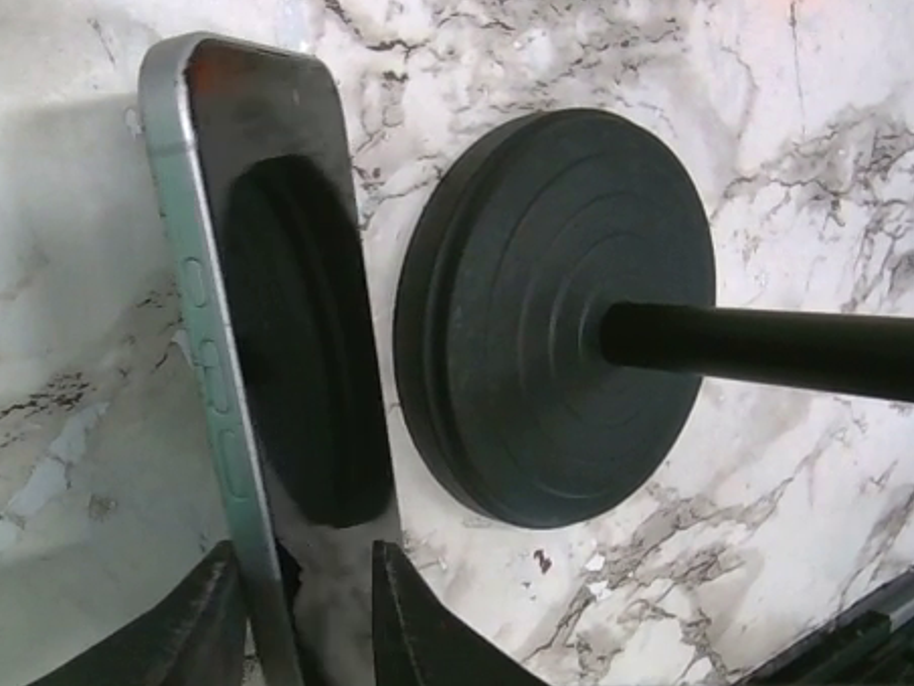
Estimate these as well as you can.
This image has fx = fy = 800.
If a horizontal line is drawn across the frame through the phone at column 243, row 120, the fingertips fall below it.
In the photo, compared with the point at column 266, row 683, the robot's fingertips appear higher.
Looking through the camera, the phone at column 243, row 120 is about 124 mm away.
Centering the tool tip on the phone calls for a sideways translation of 9 mm to the left.
